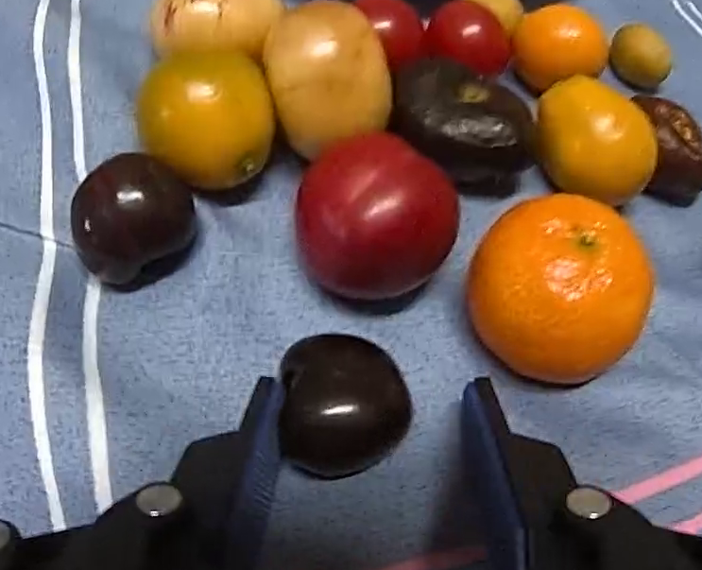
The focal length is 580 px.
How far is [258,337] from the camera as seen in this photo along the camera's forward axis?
5.36 inches

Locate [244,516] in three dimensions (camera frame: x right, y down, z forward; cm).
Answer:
(-1.7, 3.6, 8.5)

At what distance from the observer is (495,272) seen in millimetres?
125

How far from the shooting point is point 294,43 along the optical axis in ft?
0.451

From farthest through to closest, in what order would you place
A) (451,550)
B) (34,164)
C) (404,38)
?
(404,38), (34,164), (451,550)

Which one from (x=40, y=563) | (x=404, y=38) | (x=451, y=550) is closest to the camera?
(x=40, y=563)

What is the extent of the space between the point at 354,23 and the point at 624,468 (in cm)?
13.3

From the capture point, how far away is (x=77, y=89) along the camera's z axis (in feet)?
0.530

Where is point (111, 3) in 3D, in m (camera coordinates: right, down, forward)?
(-0.097, -0.111, 0.199)

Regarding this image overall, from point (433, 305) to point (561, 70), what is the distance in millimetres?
104

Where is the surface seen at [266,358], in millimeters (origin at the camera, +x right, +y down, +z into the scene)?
(-20, 17, 134)

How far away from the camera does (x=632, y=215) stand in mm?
174

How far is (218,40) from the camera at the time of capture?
15.3 cm

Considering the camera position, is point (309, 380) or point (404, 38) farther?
point (404, 38)

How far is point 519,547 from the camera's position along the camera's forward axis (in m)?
0.073

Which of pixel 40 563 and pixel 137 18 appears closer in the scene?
pixel 40 563

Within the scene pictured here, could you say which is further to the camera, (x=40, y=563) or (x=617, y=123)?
(x=617, y=123)

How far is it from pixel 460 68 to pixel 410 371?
96 mm

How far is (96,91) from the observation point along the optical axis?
0.532 feet

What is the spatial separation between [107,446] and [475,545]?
8.0cm

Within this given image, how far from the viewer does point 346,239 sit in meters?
0.125

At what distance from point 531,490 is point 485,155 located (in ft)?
0.325

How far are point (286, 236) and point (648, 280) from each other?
0.092 m
